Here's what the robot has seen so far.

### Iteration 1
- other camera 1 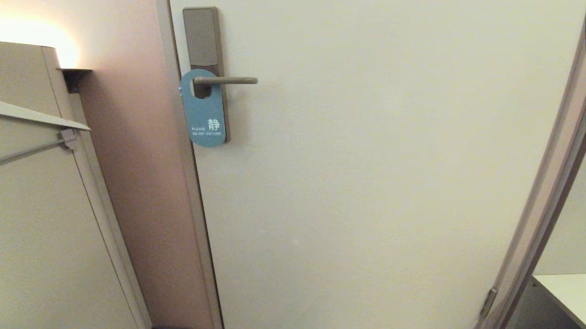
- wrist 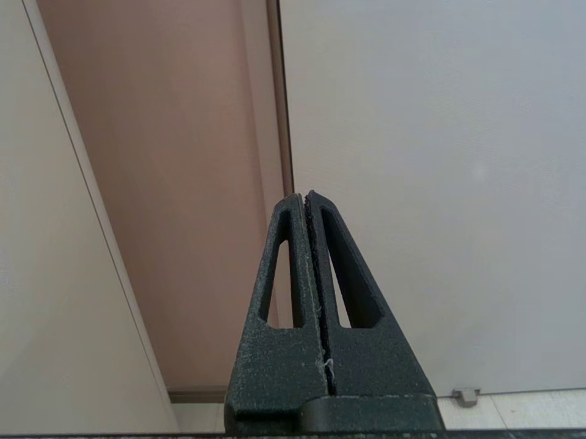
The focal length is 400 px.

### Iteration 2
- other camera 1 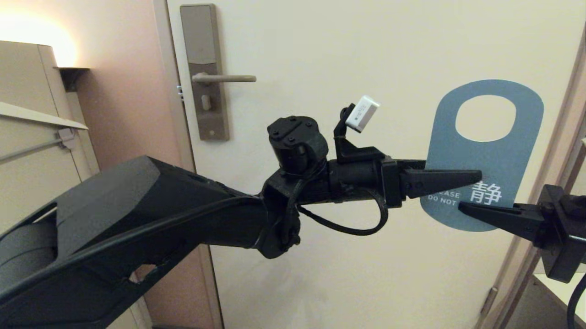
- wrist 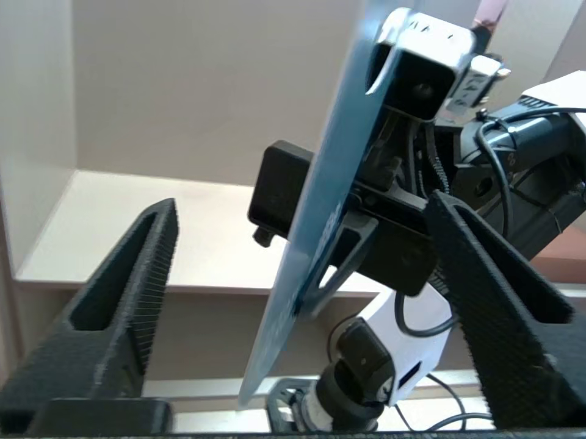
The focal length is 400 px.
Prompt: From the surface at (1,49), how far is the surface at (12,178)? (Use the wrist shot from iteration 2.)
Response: 7.0 inches

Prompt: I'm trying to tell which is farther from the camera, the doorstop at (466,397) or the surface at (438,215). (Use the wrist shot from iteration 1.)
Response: the doorstop at (466,397)

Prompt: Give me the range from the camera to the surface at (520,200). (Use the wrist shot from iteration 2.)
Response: 15.9 inches

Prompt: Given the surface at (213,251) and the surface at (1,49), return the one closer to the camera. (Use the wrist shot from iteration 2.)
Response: the surface at (1,49)

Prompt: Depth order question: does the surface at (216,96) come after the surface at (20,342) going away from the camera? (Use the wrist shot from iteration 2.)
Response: yes

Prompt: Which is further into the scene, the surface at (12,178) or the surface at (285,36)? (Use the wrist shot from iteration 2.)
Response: the surface at (285,36)

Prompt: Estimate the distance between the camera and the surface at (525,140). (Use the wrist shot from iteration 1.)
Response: 22.8 inches

